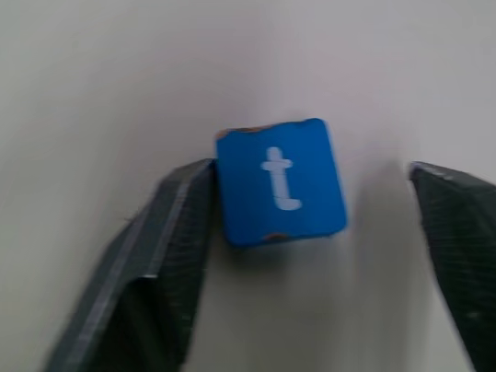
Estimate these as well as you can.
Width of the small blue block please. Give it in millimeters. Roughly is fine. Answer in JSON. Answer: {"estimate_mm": 30}
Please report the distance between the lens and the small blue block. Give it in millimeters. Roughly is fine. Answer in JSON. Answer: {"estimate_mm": 93}
